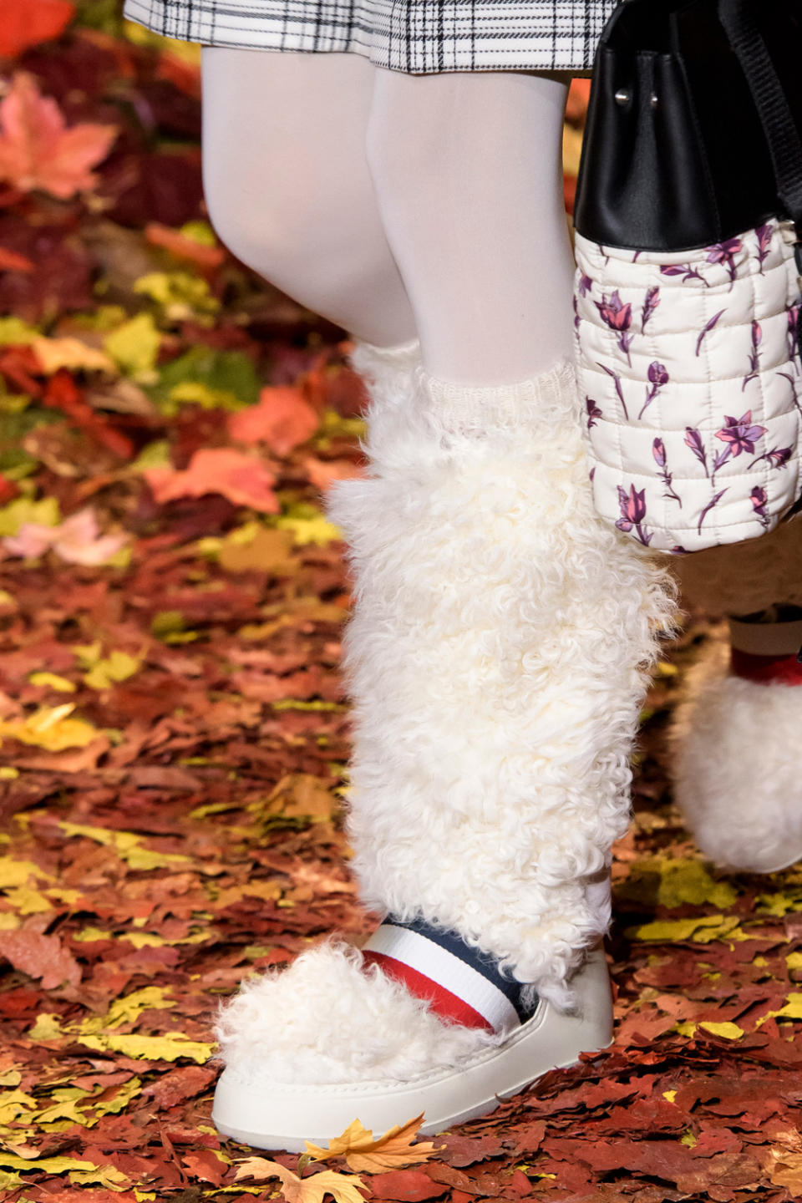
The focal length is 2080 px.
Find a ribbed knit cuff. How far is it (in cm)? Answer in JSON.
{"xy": [499, 399], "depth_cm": 126.7}
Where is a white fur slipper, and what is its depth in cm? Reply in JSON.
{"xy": [378, 1052], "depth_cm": 129.5}
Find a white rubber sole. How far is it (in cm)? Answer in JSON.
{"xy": [428, 1090], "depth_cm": 130.6}
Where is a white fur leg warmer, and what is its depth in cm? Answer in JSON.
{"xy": [492, 670], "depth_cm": 126.6}
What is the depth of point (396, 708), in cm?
130.0
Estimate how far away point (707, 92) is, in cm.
114.6
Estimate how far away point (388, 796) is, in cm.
131.4
